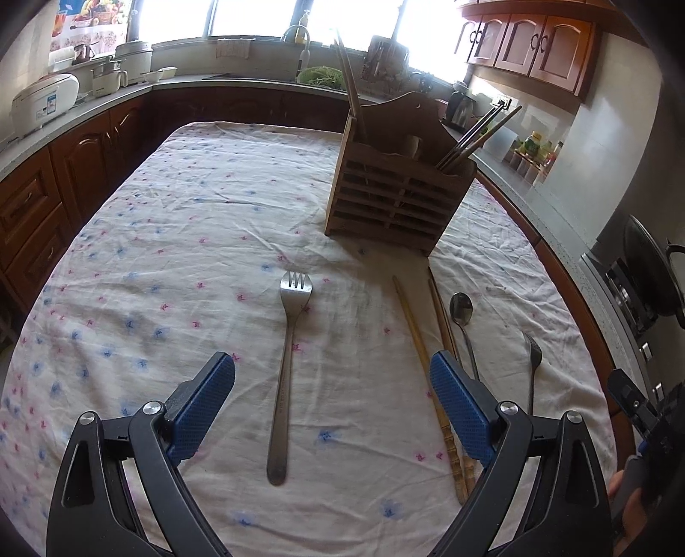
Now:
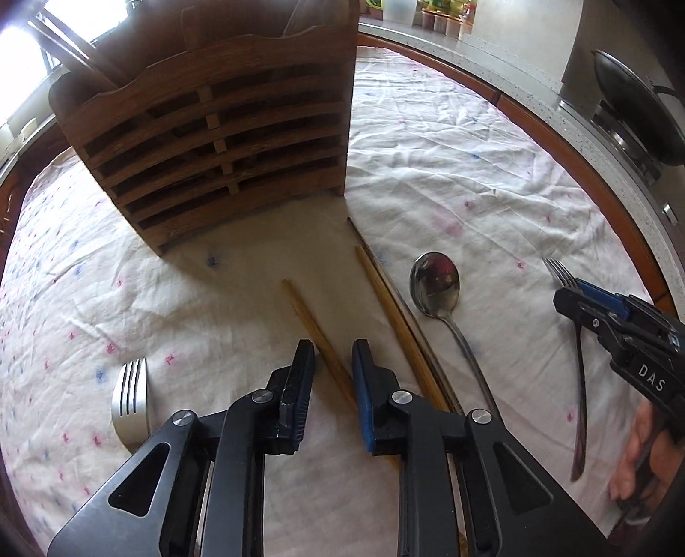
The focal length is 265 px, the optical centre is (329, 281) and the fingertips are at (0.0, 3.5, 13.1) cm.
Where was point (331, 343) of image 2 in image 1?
[411, 310]
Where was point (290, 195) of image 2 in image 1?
[404, 243]
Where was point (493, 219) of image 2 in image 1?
[498, 300]
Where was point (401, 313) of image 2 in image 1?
[443, 313]
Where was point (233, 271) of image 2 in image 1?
[371, 260]
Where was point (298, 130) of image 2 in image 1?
[427, 214]
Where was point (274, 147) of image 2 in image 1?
[414, 217]
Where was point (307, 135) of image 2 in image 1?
[429, 218]
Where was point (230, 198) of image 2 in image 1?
[381, 228]
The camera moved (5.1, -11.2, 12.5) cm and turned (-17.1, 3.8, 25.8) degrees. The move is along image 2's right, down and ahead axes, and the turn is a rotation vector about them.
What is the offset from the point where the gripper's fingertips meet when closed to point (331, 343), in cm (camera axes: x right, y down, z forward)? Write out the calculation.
In image 1: (411, 310)
Lens distortion: small
Corrected for the turn = (411, 310) rotated by (17.1, -3.8, -25.8) degrees = (381, 197)
Disparity in y = 197 − 343 = -146 px
Pixels from centre = 197 − 281 = -84 px
Depth = (focal length × move down − pixels from centre × move ahead) / disparity = (265 × (-11.2) − (-84) × 12.5) / (-146) = (-2968 − (-1050)) / (-146) = -1918 / (-146) = 13.1 cm
Right of the camera = (x − centre x) × depth / focal length = (331 − 329) × 13.1 / 265 = 0.1 cm
Down from the camera = (y − centre y) × depth / focal length = (343 − 281) × 13.1 / 265 = 3.1 cm
From the fingertips = (right, down, depth) − fingertips = (0.1, 3.1, 13.1) − (0.0, 3.5, 13.1) = (0.1, -0.4, 0.0) cm
Would closing now pinch that exact spot? yes
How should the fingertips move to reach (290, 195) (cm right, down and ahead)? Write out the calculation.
In image 1: (404, 243)
Lens distortion: small
Corrected for the turn = (404, 243) rotated by (17.1, -3.8, -25.8) degrees = (348, 131)
Disparity in y = 131 − 195 = -64 px
Pixels from centre = 131 − 281 = -150 px
Depth = (focal length × move down − pixels from centre × move ahead) / disparity = (265 × (-11.2) − (-150) × 12.5) / (-64) = (-2968 − (-1875)) / (-64) = -1093 / (-64) = 17.1 cm
Right of the camera ≈ -2.6 cm
Down from the camera ≈ -5.7 cm
From the fingertips = (right, down, depth) − fingertips = (-2.6, -5.7, 17.1) − (0.0, 3.5, 13.1) = (-2.6, -9.2, 4.0) cm
Would closing now pinch that exact spot? no
